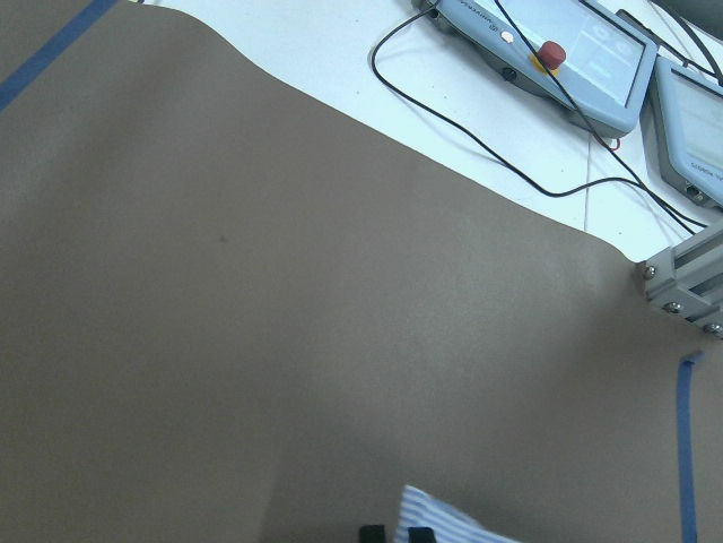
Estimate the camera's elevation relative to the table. Approx. 22.2 centimetres.
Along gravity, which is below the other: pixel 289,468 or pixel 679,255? Pixel 289,468.
